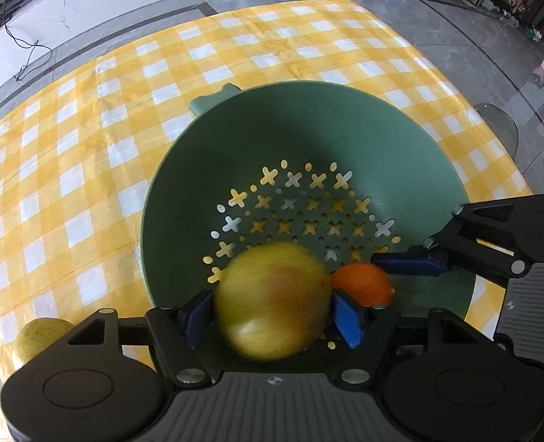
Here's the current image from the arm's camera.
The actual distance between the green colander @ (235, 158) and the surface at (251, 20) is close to 28.1 centimetres.
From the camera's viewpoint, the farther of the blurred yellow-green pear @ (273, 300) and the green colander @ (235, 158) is the green colander.
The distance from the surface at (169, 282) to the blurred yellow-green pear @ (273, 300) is 5.9 centimetres.
